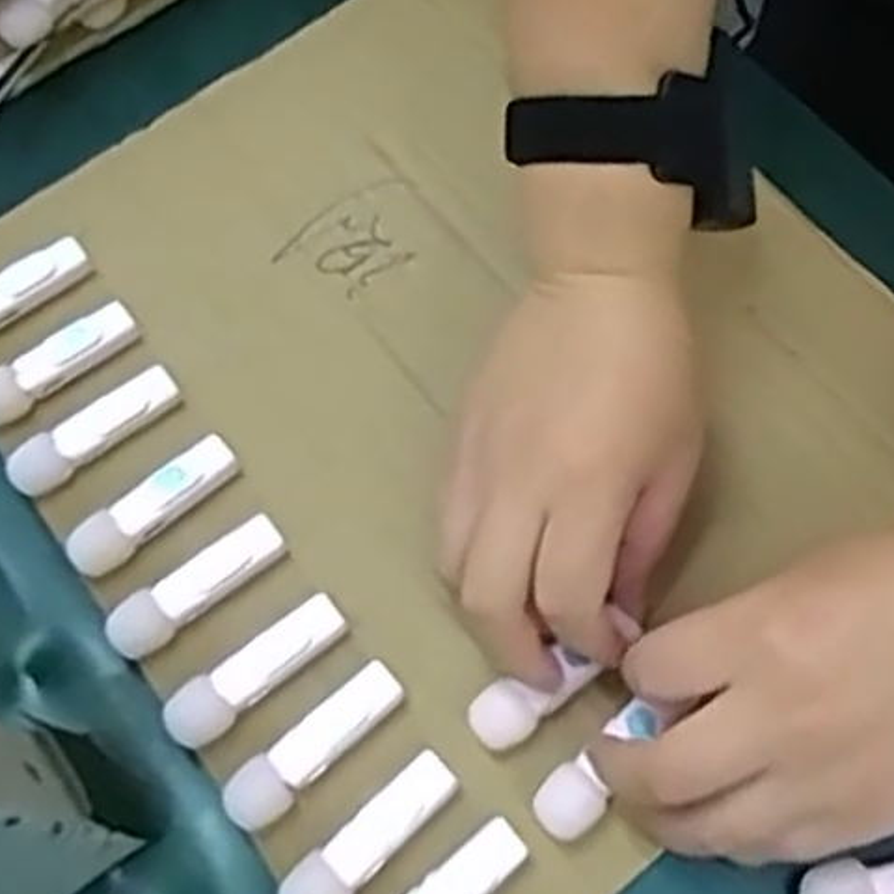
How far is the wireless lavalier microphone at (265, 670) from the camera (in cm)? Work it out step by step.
Opposite edges: (170, 734), (338, 609)
Real size parallel to the image plane ≈ 7.0 cm
Apparent size = sqrt((338 - 170)^2 + (734 - 609)^2) = 209 px
Focal length ≈ 1330 px
Distance = focal length * real size / apparent size = 1330 * 7.0 / 209 = 44.5 cm
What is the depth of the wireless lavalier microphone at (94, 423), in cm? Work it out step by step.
Opposite edges: (10, 482), (175, 383)
Real size parallel to the image plane ≈ 7.1 cm
Apparent size = sqrt((175 - 10)^2 + (482 - 383)^2) = 192 px
Distance = focal length * real size / apparent size = 1330 * 7.1 / 192 = 49.2 cm
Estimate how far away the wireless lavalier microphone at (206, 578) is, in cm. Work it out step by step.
Opposite edges: (112, 645), (276, 528)
Real size parallel to the image plane ≈ 7.0 cm
Apparent size = sqrt((276 - 112)^2 + (645 - 528)^2) = 201 px
Distance = focal length * real size / apparent size = 1330 * 7.0 / 201 = 46.3 cm
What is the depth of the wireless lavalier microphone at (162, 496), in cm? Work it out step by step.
Opposite edges: (73, 564), (229, 447)
Real size parallel to the image plane ≈ 7.0 cm
Apparent size = sqrt((229 - 73)^2 + (564 - 447)^2) = 195 px
Distance = focal length * real size / apparent size = 1330 * 7.0 / 195 = 47.7 cm
